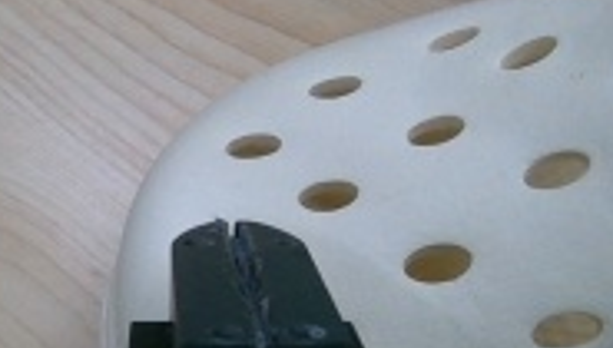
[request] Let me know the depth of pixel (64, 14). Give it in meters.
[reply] Close to 0.233m.
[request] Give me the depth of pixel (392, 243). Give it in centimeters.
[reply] It's 13.5cm away.
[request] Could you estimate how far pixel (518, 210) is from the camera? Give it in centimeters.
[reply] The camera is 13.2cm from pixel (518, 210).
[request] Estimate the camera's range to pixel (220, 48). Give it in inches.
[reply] Maybe 8.9in.
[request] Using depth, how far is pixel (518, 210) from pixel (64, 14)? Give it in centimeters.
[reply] My estimate is 16.4cm.
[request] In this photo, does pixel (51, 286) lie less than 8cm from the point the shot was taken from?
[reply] No
